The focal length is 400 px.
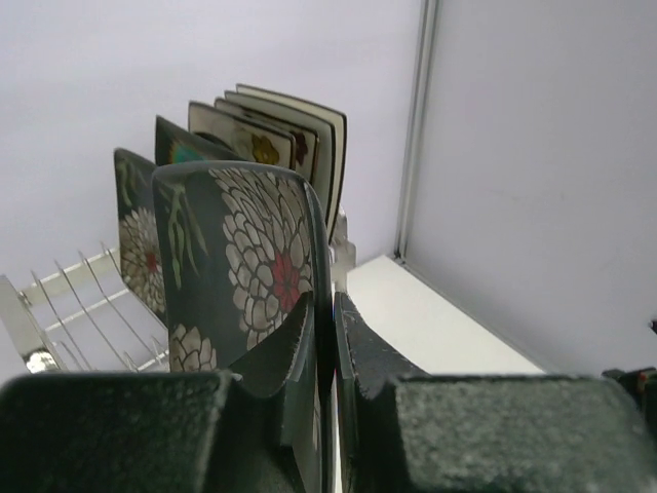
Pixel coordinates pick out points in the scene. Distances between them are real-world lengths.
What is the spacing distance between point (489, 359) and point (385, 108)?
1.946 ft

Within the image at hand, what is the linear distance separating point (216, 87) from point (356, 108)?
1.019ft

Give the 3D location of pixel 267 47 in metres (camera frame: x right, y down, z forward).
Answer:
(-0.107, -0.347, 0.677)

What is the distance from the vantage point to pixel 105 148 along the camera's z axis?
1.993 feet

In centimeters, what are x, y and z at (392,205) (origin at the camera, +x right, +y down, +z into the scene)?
(16.7, -12.6, 108.4)

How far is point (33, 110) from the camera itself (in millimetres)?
536

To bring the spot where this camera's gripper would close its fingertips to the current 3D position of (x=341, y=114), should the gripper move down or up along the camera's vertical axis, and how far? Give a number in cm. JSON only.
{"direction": "up", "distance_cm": 17.9}

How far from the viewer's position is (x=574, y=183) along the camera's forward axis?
0.73 meters

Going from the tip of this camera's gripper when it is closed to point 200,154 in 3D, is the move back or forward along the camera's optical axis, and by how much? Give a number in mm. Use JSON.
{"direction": "forward", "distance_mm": 323}

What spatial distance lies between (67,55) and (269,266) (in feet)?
1.77

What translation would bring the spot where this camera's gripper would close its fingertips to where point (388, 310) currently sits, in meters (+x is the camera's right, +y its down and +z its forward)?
(0.142, 0.122, 0.823)

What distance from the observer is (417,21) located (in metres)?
0.83

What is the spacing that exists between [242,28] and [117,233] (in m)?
0.40

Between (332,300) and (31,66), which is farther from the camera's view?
(31,66)

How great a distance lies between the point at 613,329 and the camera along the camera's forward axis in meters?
0.76

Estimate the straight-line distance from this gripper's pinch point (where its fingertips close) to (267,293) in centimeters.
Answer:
5.1

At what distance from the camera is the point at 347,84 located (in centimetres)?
80.8

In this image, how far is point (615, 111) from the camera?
2.075ft

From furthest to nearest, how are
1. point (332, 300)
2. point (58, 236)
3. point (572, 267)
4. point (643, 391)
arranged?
point (572, 267), point (58, 236), point (643, 391), point (332, 300)

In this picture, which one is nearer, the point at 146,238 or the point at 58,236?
the point at 146,238

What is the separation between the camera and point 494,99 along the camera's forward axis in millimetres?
794

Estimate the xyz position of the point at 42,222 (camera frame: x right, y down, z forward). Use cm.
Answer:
(-43.6, -4.7, 60.4)

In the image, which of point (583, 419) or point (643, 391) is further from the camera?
point (643, 391)

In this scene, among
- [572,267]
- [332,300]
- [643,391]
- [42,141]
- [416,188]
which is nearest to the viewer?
[332,300]

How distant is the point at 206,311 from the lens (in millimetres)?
228

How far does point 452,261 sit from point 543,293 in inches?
9.72

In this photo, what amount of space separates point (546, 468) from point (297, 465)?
48 millimetres
